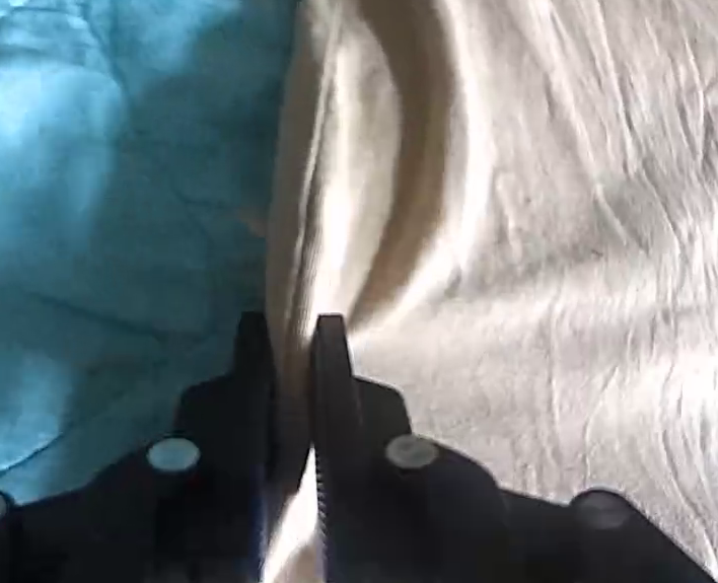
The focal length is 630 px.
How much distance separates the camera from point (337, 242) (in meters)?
0.123

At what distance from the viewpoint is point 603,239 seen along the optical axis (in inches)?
6.19

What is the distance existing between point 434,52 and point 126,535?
0.118 metres

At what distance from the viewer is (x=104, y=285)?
11.7 cm

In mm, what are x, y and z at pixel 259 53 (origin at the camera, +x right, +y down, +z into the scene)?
(-23, -56, 139)

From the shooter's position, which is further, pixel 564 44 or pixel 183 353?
pixel 564 44

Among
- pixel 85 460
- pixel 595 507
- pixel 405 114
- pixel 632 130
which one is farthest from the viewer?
pixel 632 130

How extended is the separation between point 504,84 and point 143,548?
132 millimetres

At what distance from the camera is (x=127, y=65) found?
0.421 feet

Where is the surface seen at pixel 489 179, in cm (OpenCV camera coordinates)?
(3.1, -2.5, 14.2)

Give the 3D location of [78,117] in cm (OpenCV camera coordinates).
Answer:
(-6.1, -3.7, 12.2)

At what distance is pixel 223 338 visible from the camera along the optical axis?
123 millimetres

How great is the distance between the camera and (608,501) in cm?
7.4

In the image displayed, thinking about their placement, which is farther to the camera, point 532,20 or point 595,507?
point 532,20

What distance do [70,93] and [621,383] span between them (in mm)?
151

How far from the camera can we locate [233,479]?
0.078m

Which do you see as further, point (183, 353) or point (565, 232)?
point (565, 232)

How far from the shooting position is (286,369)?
0.112m

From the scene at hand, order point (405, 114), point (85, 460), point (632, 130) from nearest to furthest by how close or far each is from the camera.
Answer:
1. point (85, 460)
2. point (405, 114)
3. point (632, 130)

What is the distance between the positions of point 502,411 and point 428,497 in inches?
2.59

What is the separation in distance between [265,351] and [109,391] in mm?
33

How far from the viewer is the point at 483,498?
0.074 m

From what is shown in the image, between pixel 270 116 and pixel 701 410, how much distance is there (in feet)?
0.487
